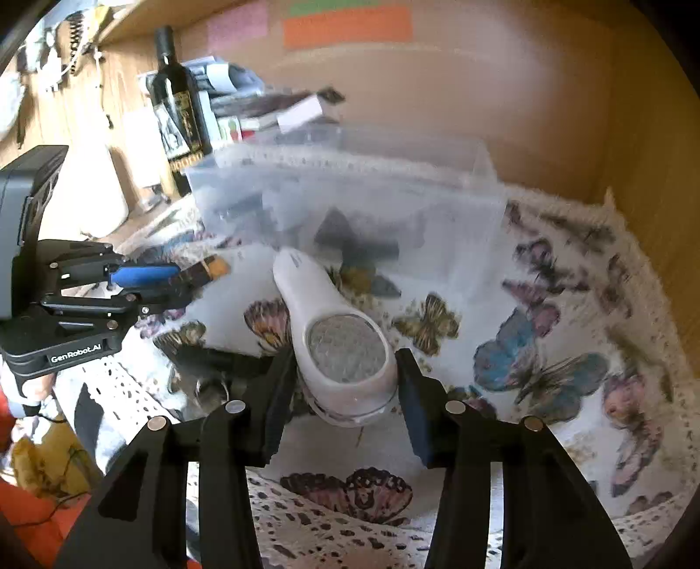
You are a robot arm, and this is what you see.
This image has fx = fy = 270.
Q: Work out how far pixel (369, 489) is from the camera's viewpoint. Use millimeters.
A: 94 mm
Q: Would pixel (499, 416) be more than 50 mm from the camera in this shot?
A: yes
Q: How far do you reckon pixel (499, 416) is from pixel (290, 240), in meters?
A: 0.190 m
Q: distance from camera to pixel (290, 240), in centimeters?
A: 21.1 cm
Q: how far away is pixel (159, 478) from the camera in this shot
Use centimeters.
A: 4.3 cm
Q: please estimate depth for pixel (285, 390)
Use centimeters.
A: 9.4 cm
